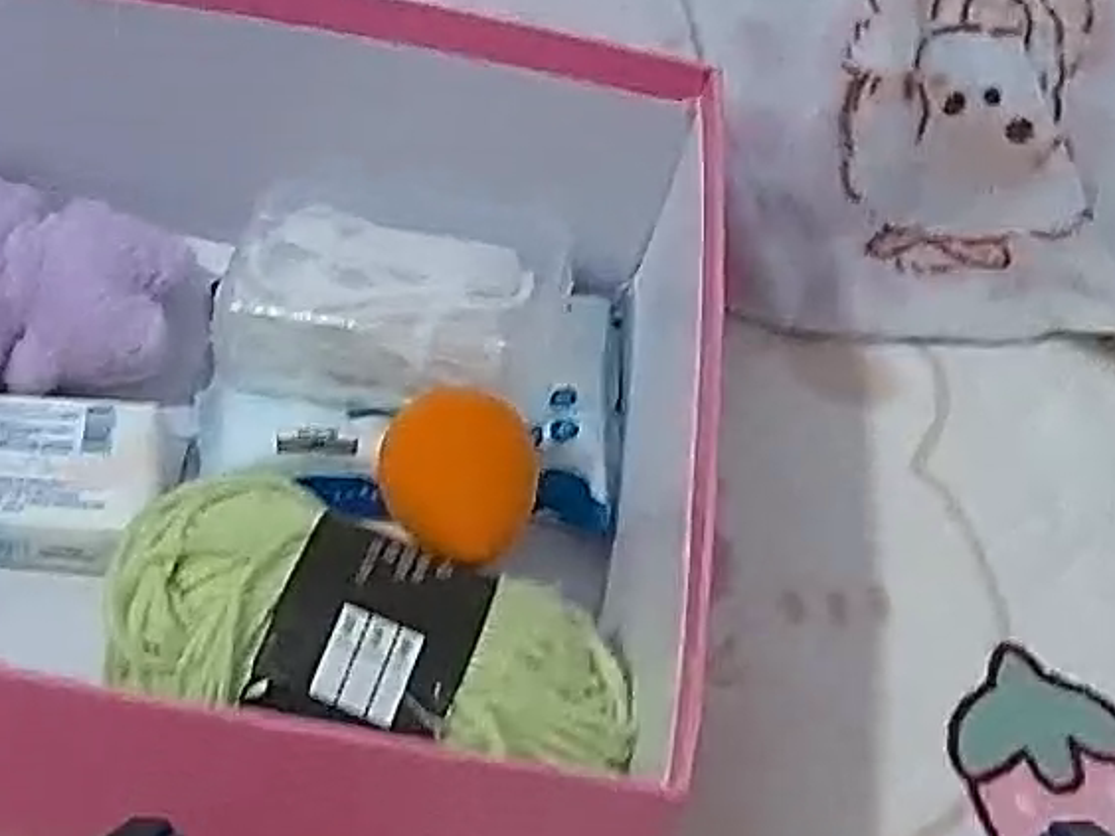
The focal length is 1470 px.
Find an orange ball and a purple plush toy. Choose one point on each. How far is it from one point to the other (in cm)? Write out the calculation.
Orange ball: at (457, 465), depth ≈ 31.8 cm
Purple plush toy: at (8, 287), depth ≈ 34.2 cm
Gap in the image plane ≈ 12.4 cm
Depth gap = 34.2 - 31.8 = 2.4 cm
Straight-line distance = √(gap in the image plane² + depth gap²) = √(12.4² + 2.4²) = 12.6 cm
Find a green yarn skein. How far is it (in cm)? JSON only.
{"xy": [186, 603], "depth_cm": 27.5}
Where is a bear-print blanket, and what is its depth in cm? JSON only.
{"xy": [878, 564], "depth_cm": 39.1}
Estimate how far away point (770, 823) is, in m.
0.35
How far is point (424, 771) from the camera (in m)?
0.23
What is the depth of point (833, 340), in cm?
42.9
